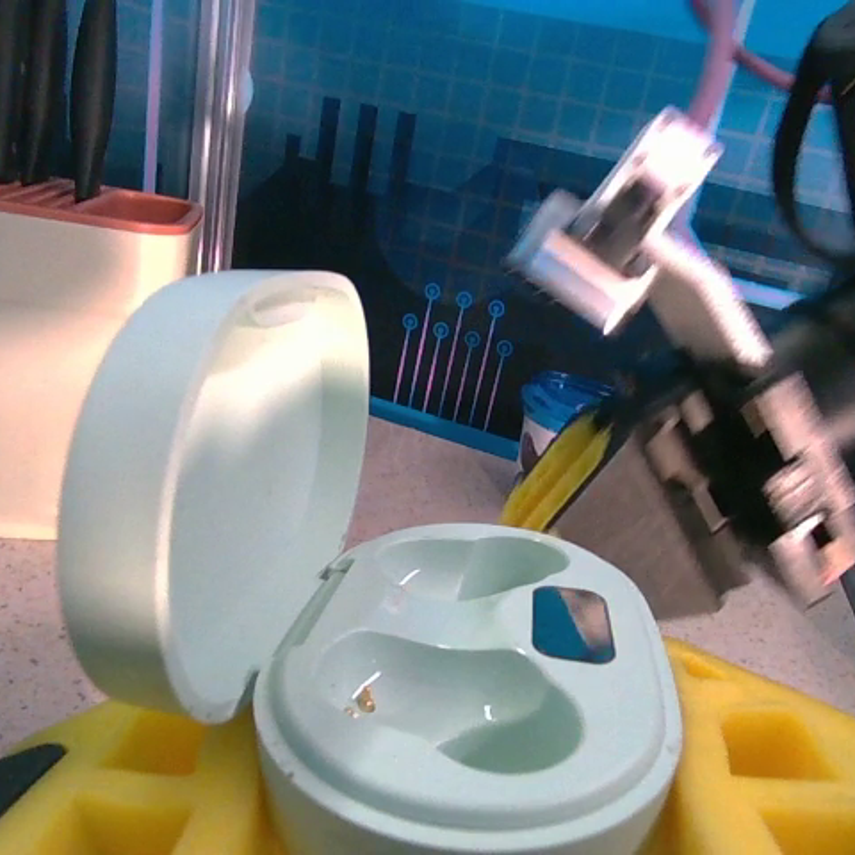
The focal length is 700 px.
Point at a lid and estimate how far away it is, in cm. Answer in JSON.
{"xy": [209, 488], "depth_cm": 7.1}
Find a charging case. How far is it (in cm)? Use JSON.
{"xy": [455, 686], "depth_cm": 6.8}
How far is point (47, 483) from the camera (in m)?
0.411
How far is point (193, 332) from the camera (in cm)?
5.4
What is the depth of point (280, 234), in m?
0.784
